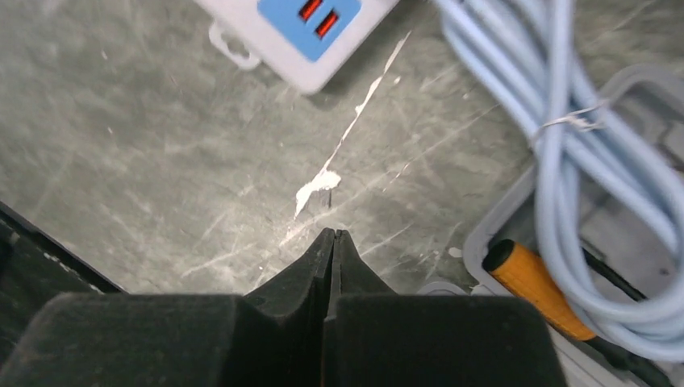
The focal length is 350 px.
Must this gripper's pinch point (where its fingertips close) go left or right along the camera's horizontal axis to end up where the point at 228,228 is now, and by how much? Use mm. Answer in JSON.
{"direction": "left", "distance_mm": 64}

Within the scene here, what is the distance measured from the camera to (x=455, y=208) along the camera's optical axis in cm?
18.6

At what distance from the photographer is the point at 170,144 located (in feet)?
0.675

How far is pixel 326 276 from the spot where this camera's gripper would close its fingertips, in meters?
0.058

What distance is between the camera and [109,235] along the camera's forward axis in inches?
8.48

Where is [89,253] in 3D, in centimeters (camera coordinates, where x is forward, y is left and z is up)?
(21.8, 16.3, -3.9)

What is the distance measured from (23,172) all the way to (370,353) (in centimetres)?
28.5

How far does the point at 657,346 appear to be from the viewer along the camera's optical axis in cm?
14.2

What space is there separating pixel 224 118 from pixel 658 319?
224mm

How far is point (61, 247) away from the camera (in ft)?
0.727

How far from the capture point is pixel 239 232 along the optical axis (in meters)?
0.203

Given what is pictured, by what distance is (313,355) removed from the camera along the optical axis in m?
0.060

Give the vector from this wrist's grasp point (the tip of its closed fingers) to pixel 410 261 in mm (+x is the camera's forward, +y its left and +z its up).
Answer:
(42, -39, -19)

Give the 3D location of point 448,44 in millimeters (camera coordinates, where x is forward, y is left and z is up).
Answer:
(181, -52, 76)

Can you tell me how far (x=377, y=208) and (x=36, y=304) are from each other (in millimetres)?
230

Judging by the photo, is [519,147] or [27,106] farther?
[27,106]

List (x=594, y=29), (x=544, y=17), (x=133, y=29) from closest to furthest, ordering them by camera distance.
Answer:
(x=544, y=17), (x=594, y=29), (x=133, y=29)

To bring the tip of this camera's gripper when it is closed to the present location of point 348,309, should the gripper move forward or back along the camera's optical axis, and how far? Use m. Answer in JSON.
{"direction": "back", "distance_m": 0.117}

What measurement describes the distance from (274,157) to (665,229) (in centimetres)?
18.3

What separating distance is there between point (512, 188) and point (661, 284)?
8.7 cm

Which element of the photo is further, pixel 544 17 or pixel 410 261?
pixel 410 261

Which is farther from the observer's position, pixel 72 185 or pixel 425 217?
pixel 72 185

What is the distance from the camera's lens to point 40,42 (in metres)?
0.213

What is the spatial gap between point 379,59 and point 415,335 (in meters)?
0.176

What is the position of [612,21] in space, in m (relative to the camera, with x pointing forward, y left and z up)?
(0.169, -0.129, 0.084)

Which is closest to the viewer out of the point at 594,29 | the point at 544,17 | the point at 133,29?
the point at 544,17

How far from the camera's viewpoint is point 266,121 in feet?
0.645
